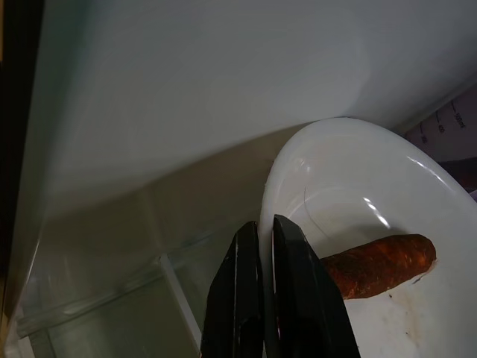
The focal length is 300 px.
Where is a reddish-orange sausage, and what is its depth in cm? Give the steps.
Location: (376, 264)
Edge pixels: (374, 240), (390, 288)
Size in the image = √((390 − 374)² + (288 − 240)²) = 51 px
Real size ≈ 2.5 cm
Distance = focal length × real size / size in the image = 300 × 2.5 / 51 = 14.7 cm
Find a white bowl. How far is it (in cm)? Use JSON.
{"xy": [358, 194], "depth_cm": 18.5}
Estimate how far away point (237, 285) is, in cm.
7.5
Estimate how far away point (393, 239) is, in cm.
17.0
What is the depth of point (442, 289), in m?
0.176
